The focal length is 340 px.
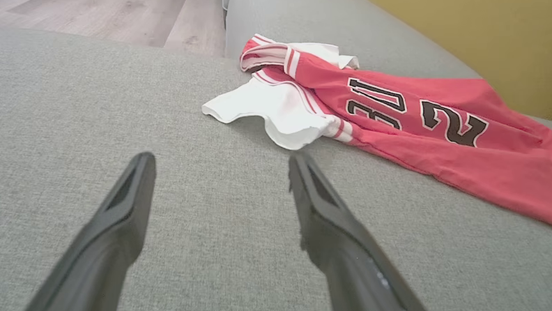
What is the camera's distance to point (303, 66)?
1.186ft

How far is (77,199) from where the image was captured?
202 mm

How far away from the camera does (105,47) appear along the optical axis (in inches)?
15.81

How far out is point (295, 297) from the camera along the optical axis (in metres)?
0.202

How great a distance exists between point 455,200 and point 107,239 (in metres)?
0.298

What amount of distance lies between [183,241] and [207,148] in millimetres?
91

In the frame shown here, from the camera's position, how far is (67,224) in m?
0.188

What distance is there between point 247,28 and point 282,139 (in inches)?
25.49

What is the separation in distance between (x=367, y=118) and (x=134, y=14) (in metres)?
1.689

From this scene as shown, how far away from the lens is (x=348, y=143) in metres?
0.321

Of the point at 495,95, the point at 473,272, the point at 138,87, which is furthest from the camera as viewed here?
the point at 495,95

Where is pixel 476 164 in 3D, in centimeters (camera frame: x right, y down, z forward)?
(17.5, 0.8, 32.9)

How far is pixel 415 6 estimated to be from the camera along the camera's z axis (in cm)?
121.6

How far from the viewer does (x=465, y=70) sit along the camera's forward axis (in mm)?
816

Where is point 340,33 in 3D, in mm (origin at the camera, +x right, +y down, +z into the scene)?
(142, -274, 772)

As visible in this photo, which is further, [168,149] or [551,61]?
[551,61]

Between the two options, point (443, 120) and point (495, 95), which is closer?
point (443, 120)

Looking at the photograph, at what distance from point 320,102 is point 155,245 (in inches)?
9.32

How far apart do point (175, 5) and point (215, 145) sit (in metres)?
1.984

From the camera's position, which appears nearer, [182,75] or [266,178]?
[266,178]

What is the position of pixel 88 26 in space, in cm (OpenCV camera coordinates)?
(-83.0, -57.9, 137.3)

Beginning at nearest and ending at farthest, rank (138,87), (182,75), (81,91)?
(81,91) < (138,87) < (182,75)

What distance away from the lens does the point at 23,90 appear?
273mm
